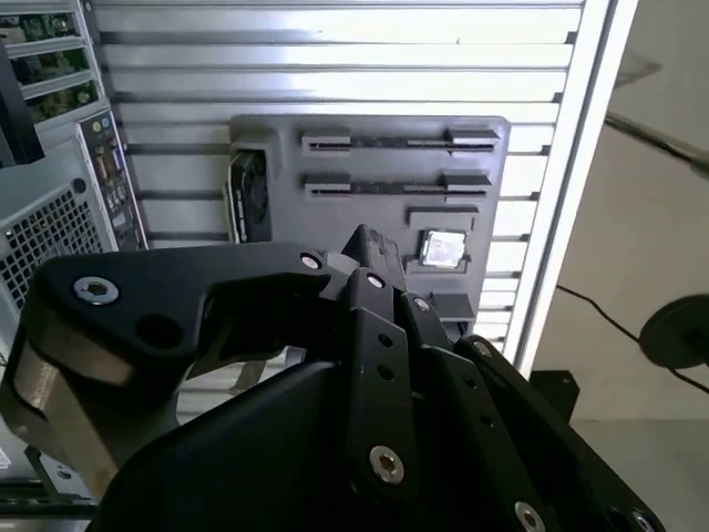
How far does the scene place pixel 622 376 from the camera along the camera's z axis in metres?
1.577

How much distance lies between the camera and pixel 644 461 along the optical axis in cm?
157.9

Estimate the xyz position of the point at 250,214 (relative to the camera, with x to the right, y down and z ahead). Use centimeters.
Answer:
(-7.1, -3.5, 30.2)

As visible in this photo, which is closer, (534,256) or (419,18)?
(419,18)

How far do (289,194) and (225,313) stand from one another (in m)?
0.279

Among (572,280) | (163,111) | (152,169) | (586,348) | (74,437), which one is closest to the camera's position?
(74,437)

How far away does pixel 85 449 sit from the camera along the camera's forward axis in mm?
64

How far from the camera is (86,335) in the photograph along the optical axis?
6.2 cm

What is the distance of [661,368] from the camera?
1560 millimetres

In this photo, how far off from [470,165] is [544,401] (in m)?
0.273

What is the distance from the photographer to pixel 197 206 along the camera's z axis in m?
0.376

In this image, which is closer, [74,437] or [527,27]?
[74,437]

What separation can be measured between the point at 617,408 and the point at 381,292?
6.316ft

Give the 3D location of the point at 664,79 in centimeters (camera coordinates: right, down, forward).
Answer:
(76.3, -45.6, 106.4)

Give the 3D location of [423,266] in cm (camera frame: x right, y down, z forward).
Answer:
(6.2, 0.1, 38.7)

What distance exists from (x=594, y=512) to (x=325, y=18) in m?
0.317

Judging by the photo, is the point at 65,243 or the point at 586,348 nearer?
the point at 65,243

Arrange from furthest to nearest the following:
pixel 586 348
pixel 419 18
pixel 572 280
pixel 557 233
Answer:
pixel 586 348 > pixel 572 280 > pixel 557 233 > pixel 419 18

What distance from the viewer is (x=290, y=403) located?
7.4cm

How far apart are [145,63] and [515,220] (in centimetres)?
31.8

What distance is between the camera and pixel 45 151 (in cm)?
25.7

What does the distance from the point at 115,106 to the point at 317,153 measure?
0.161 meters

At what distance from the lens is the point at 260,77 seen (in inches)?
12.64
